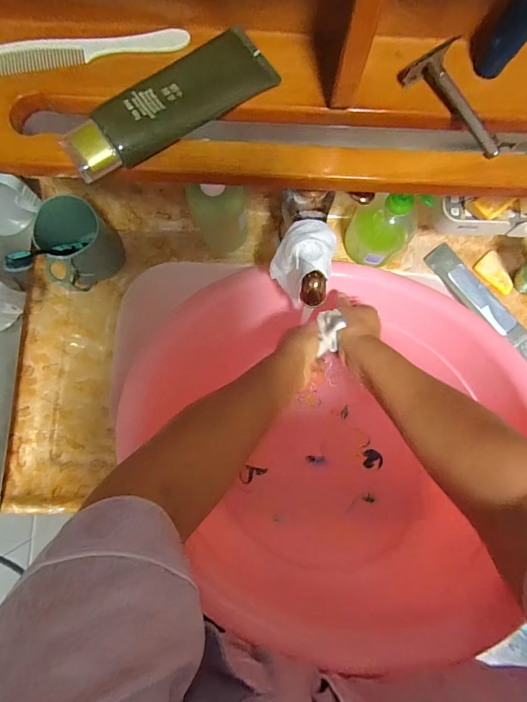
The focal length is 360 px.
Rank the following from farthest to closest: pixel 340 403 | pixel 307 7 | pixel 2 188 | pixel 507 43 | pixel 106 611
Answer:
pixel 340 403
pixel 2 188
pixel 307 7
pixel 507 43
pixel 106 611

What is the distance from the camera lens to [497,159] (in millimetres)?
276

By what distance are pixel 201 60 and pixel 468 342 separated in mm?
427

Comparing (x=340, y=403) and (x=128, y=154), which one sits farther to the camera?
(x=340, y=403)

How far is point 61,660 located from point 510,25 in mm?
443

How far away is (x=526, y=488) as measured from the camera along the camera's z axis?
0.253 metres

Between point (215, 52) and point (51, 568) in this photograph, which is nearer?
point (51, 568)

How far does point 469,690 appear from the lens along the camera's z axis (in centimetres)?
19.8

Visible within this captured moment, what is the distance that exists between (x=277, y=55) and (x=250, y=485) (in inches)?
19.24

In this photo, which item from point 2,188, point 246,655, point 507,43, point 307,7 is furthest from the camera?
point 2,188

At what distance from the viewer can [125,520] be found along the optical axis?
21.1 cm

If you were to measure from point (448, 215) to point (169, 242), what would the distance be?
1.341 feet

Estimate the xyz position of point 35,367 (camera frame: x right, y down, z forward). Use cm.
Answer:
(-33.7, 2.5, 53.1)

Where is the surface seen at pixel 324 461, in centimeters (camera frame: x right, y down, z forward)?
(9.1, 16.6, 53.9)

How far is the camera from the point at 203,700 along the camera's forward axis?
7.48 inches

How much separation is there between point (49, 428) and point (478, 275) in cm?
70.0

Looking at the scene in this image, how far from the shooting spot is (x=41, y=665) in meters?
0.135

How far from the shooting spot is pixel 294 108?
28.9 cm

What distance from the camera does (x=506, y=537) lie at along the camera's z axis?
0.841 feet

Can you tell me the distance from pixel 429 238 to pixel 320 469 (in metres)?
0.399

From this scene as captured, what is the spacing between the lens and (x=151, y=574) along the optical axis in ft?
0.614

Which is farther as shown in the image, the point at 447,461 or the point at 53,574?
the point at 447,461

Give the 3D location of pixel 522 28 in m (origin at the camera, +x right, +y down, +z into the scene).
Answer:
(0.178, -0.222, 0.247)
